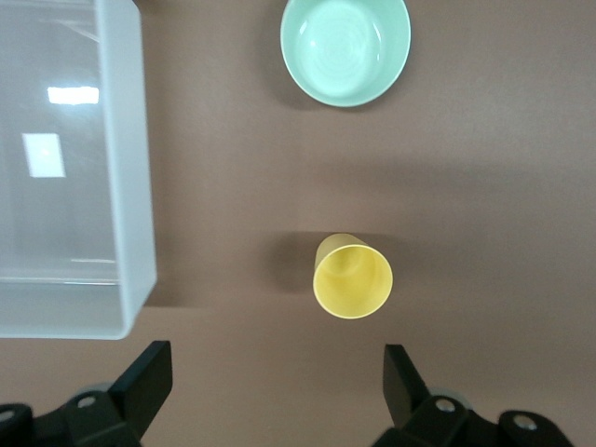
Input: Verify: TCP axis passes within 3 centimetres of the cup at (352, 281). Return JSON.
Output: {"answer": false}
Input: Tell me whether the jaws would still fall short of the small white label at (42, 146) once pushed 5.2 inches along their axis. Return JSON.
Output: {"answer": true}
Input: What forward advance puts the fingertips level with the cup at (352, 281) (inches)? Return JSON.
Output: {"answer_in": 9.6}
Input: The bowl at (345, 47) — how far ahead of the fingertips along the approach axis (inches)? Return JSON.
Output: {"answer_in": 8.9}
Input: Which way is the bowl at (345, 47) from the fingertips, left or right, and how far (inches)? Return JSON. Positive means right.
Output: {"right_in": 2.2}
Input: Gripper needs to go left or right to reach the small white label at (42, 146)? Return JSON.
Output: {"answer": "left"}
